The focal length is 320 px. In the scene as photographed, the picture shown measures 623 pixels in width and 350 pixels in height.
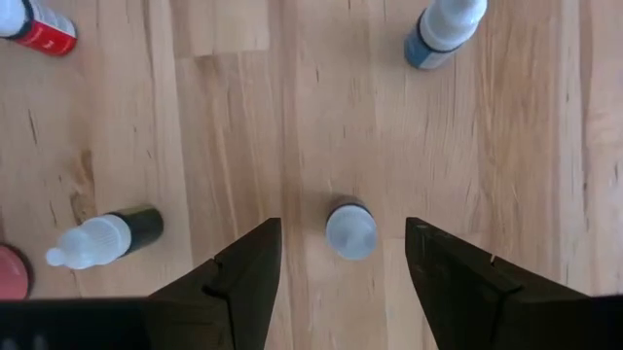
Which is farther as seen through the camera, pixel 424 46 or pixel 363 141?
pixel 363 141

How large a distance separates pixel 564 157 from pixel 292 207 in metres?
0.119

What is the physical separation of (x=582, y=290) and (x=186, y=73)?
19.8 cm

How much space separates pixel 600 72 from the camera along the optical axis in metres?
0.131

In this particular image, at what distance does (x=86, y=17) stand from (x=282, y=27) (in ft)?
0.298

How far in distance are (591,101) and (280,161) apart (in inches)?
5.28

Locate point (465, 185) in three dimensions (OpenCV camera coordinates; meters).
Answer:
(0.065, 0.004, 0.136)

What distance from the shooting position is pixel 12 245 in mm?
149

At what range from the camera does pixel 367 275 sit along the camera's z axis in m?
0.140

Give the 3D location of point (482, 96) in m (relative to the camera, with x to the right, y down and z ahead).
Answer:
(0.071, -0.034, 0.134)

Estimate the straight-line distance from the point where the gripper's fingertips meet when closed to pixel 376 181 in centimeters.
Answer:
3.7

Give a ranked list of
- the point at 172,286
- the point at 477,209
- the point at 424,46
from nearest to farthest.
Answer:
the point at 172,286, the point at 424,46, the point at 477,209

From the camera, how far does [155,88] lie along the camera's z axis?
0.142 meters

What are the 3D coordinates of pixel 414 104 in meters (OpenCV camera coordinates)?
(0.042, -0.031, 0.136)

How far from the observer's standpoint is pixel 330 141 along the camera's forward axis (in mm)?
138

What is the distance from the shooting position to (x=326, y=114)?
138 millimetres

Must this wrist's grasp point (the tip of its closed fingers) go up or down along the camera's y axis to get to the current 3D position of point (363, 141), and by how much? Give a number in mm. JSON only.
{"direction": "up", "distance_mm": 33}

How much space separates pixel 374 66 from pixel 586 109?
91 mm

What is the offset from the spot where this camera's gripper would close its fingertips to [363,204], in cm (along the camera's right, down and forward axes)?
(1.0, -0.6, 3.0)

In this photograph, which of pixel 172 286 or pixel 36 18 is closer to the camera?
pixel 172 286

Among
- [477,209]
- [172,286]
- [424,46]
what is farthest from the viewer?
[477,209]

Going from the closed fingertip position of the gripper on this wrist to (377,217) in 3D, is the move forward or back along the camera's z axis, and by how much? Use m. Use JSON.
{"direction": "forward", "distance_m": 0.030}

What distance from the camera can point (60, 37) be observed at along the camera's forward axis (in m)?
0.134

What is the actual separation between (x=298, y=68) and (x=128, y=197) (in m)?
0.098

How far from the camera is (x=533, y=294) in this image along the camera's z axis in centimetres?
5.7

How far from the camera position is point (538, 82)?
0.434ft

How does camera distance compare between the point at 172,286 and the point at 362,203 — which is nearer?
the point at 172,286
